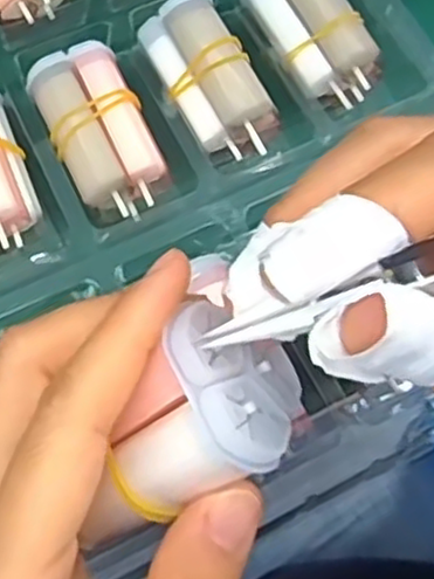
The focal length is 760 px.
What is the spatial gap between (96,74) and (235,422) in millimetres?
165

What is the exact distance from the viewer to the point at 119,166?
0.28 metres

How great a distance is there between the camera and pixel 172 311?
17.4 centimetres

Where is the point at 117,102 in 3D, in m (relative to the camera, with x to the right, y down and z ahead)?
(-0.037, -0.071, 0.281)

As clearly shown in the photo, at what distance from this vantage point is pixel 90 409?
164 millimetres

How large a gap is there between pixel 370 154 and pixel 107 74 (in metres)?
0.15

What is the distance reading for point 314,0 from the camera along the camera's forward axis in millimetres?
307

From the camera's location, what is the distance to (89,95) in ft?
0.92

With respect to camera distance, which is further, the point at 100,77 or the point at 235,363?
the point at 100,77

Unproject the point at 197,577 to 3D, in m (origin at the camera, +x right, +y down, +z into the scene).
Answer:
(-0.005, 0.059, 0.177)

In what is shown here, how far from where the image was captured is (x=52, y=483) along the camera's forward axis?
0.16 meters

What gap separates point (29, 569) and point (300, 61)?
0.22m

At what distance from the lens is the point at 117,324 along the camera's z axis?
16.9 centimetres

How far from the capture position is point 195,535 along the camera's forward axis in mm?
179

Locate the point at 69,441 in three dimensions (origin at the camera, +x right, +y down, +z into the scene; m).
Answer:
(-0.031, 0.030, 0.162)

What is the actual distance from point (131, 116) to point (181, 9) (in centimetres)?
5.3

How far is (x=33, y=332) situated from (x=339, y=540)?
28.1 cm

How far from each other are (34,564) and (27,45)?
0.22 meters

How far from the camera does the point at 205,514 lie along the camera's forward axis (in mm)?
180
